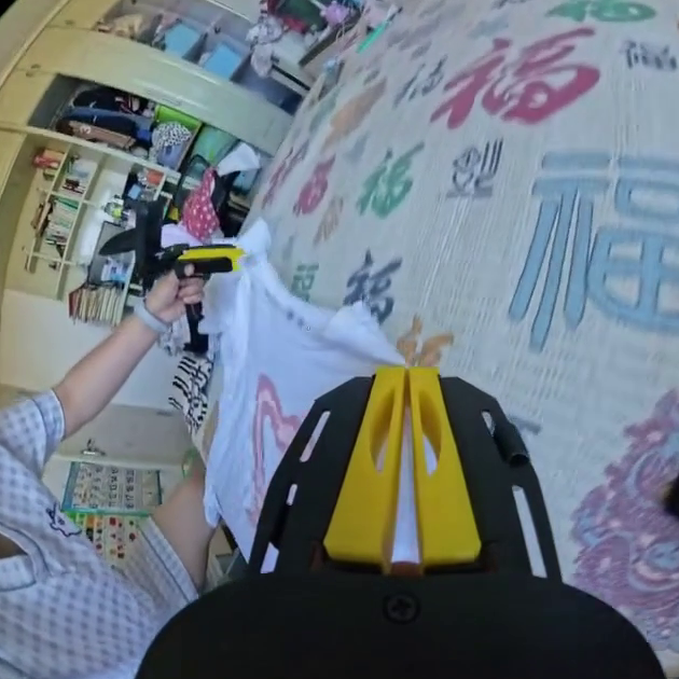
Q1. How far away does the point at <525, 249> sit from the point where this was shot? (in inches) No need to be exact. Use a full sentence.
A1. The depth of the point at <525, 249> is 8 in.

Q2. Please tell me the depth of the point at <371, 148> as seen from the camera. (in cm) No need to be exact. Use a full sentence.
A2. Looking through the camera, the point at <371, 148> is about 45 cm away.

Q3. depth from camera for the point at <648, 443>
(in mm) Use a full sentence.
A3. From the viewpoint of this photo, the point at <648, 443> is 109 mm away.

